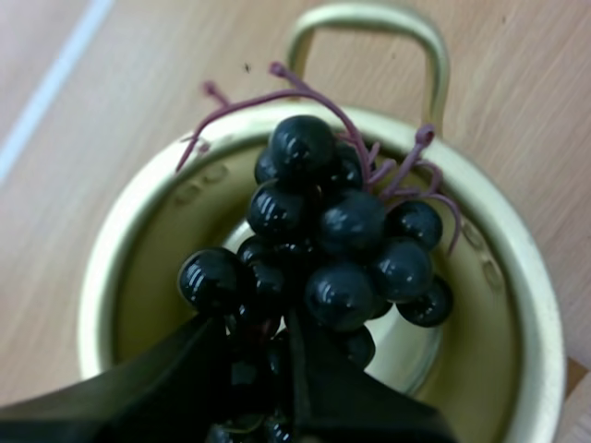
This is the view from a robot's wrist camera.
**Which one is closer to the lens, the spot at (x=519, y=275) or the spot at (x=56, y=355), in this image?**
The spot at (x=519, y=275).

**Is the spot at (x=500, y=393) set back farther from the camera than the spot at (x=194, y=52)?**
No.

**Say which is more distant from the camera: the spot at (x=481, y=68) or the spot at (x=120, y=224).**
The spot at (x=481, y=68).

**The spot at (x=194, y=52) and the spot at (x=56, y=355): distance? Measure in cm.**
20.1 centimeters.

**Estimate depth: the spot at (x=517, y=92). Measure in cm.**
17.5 centimeters.

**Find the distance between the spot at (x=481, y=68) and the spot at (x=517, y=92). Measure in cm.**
2.1 centimeters.

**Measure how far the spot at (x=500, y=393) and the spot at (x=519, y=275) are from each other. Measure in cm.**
4.1 centimeters.

